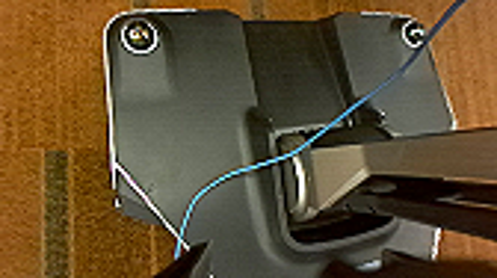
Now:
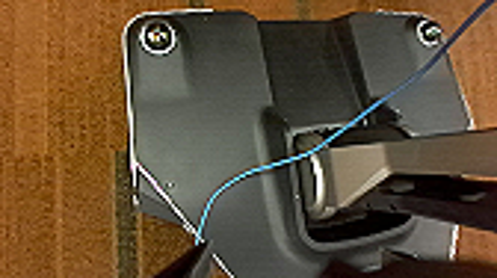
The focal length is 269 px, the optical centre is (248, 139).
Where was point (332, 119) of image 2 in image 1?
[318, 120]
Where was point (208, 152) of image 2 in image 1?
[191, 153]
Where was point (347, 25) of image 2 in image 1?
[332, 25]
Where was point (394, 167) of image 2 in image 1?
[374, 167]
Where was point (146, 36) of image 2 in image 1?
[127, 36]
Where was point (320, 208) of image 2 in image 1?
[303, 209]
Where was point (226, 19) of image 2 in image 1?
[210, 18]
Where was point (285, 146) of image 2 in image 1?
[268, 147]
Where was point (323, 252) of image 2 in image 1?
[306, 253]
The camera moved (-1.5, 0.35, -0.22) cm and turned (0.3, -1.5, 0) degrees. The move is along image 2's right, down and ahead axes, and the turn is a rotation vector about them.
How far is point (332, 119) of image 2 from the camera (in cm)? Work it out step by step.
In image 1: (318, 120)
Lens distortion: small
With the camera's turn undone = (318, 120) rotated by (-0.3, 1.5, 0) degrees = (326, 121)
Parallax in x = 326 - 332 = -6 px, too small to triangulate
Estimated depth ≈ 49.2 cm
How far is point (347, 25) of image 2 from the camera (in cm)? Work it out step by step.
In image 1: (332, 25)
Lens distortion: small
With the camera's turn undone = (332, 25) rotated by (-0.3, 1.5, 0) degrees = (340, 26)
Parallax in x = 340 - 347 = -7 px, too small to triangulate
Estimated depth ≈ 52.4 cm
